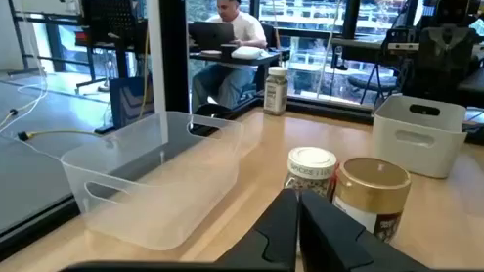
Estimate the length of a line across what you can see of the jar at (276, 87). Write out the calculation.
True size ≈ 10.7 cm
Edges: (274, 113), (278, 67)
Apparent size = √((278 - 274)² + (113 - 67)²) = 46 px
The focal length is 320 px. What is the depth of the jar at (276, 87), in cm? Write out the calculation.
Distance from the camera = focal length × true size / apparent size = 320 × 10.7 / 46 = 74.4 cm
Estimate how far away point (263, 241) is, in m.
0.07
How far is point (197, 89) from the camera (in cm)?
277.8
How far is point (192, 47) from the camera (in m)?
2.40
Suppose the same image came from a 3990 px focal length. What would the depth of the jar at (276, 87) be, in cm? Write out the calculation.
Distance from the camera = focal length × true size / apparent size = 3990 × 10.7 / 46 = 928.1 cm
